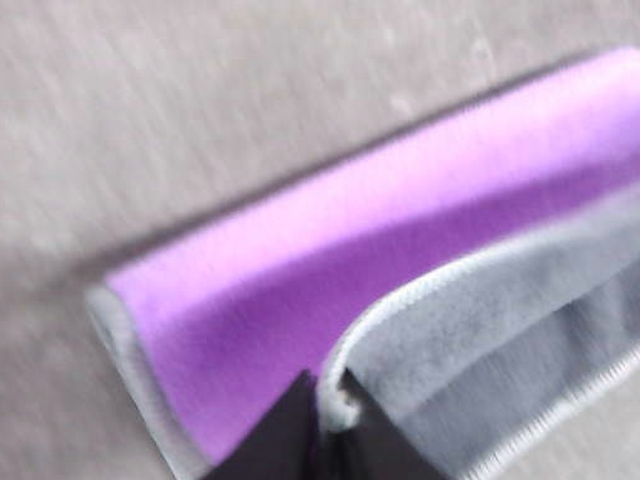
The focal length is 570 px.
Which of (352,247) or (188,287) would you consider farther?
(352,247)

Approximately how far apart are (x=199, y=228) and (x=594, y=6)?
0.682 feet

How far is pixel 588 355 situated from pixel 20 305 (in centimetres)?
20.0

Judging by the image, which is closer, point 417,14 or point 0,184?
point 0,184

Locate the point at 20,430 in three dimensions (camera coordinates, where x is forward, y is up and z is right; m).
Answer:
(0.151, -0.050, -0.079)

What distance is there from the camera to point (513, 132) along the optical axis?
0.212 metres

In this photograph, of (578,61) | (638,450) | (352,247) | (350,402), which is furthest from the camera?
(578,61)

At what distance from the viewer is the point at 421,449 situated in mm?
187

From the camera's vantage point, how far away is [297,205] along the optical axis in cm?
17.6

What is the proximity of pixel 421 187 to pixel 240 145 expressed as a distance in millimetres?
62

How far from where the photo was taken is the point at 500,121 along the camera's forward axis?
21.0 centimetres

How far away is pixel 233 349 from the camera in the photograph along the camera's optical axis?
0.547ft

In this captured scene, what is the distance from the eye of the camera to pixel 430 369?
18.7cm

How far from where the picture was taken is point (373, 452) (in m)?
0.089

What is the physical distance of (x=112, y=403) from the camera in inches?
6.31

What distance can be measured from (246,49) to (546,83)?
0.382 ft

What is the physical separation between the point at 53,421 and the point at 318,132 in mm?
119

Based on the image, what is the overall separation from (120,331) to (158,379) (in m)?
0.017

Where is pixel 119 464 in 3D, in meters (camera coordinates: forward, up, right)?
(0.158, -0.062, -0.055)

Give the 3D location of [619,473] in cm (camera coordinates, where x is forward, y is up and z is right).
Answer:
(22.1, -9.1, 11.6)

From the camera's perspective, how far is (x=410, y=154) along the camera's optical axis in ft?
0.637

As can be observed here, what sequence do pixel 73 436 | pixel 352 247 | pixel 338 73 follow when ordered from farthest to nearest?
pixel 338 73
pixel 352 247
pixel 73 436
